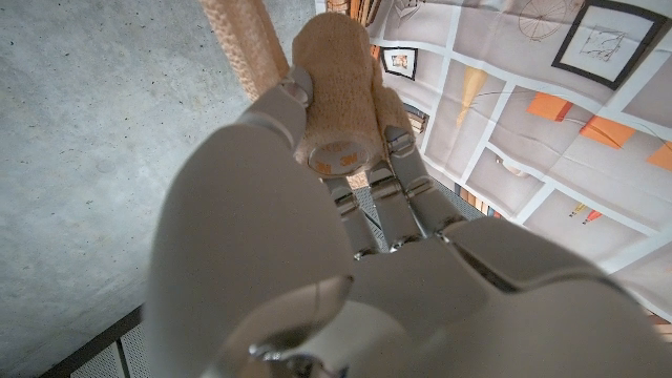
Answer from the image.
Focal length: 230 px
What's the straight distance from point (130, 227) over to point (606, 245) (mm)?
I'd say 1493 millimeters.
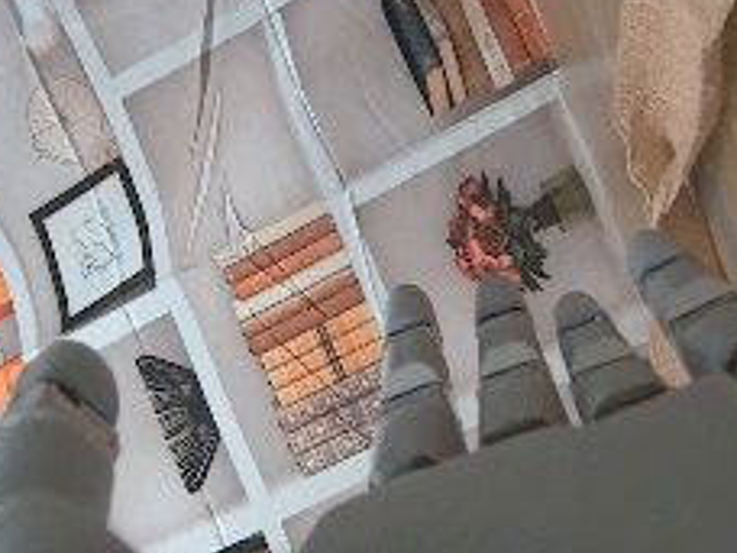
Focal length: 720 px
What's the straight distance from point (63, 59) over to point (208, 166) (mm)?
I'd say 152 millimeters.
